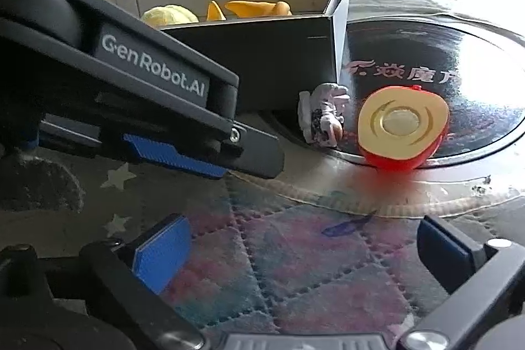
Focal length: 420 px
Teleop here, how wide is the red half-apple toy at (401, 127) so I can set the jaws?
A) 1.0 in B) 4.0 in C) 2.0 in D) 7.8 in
C
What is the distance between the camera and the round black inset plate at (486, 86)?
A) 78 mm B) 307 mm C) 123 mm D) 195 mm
B
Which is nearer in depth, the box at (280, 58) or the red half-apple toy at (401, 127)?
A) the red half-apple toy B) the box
A
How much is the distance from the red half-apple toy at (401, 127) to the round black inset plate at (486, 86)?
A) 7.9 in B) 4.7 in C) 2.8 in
B
